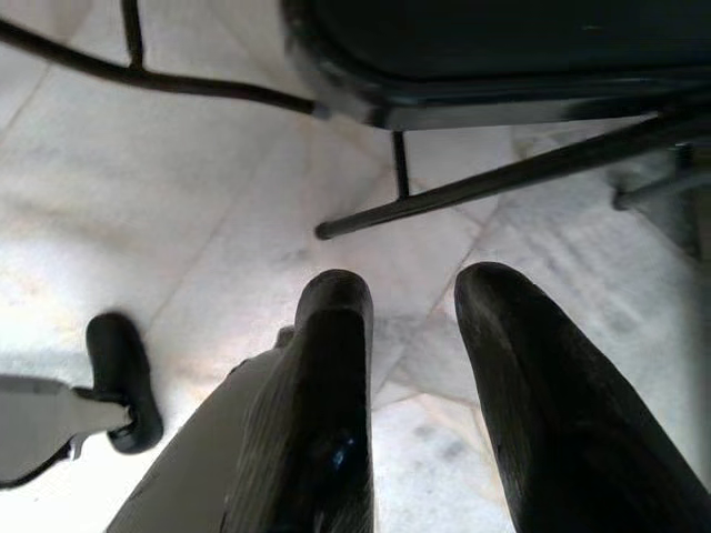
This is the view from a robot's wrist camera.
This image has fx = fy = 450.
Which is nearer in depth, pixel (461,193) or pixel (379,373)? pixel (461,193)
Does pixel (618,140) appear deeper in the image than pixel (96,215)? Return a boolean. false
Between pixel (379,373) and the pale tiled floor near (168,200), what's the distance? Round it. 39 centimeters
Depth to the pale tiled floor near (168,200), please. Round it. 62 centimeters
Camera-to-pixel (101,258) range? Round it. 62 centimeters
